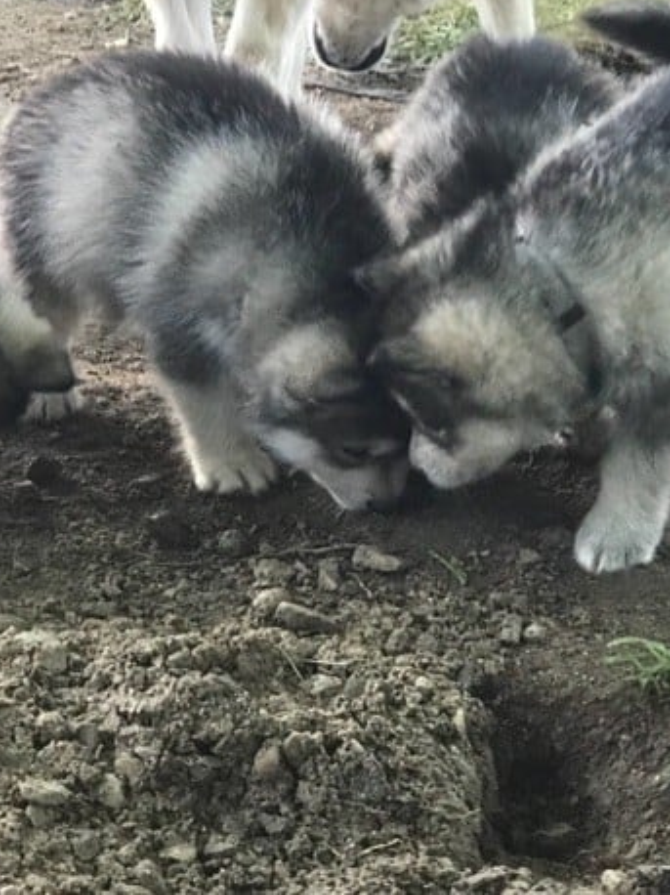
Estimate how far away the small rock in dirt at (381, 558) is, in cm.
268.2
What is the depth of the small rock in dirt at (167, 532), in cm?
281.1
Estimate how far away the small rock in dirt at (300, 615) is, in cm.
247.9
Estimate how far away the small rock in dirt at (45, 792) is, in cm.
203.9
